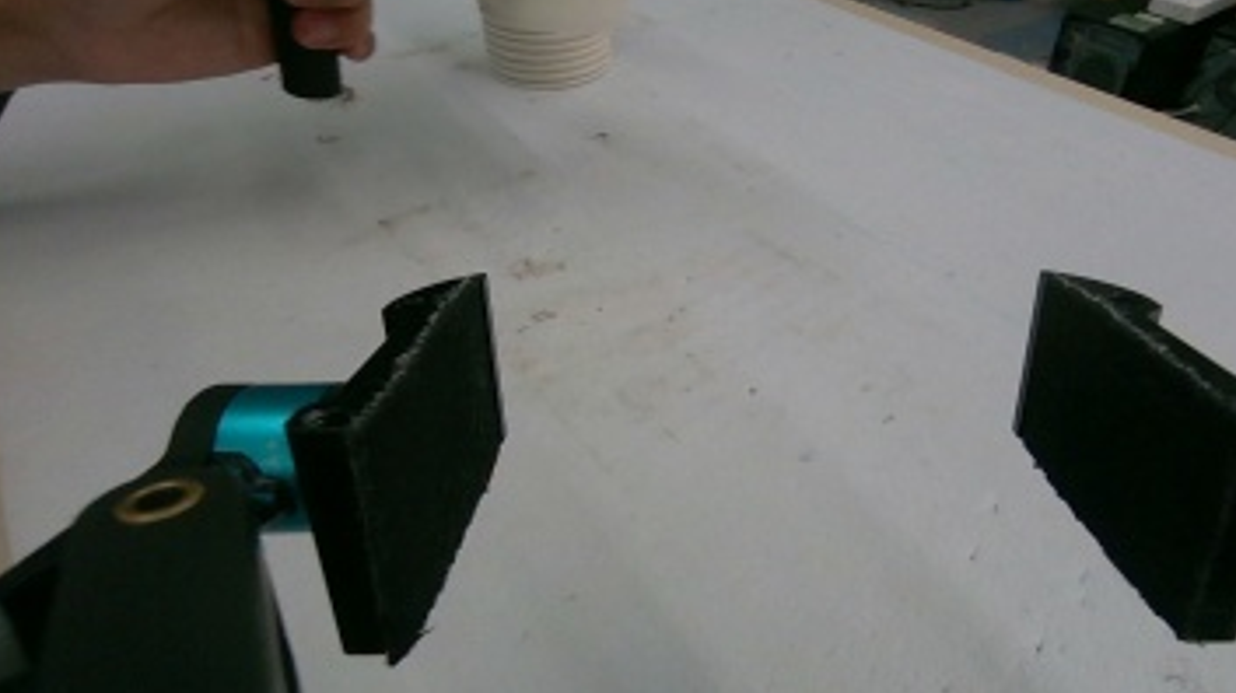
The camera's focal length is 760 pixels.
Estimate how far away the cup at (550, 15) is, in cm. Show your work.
Real size ≈ 7.7 cm
Opposite edges: (481, 15), (621, 15)
Apparent size = 621 − 481 = 140 px
Depth = focal length × real size ÷ apparent size = 760 × 7.7 ÷ 140 = 41.8 cm
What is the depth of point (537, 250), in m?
0.31
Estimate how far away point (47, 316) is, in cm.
27.3
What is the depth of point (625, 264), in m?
0.30
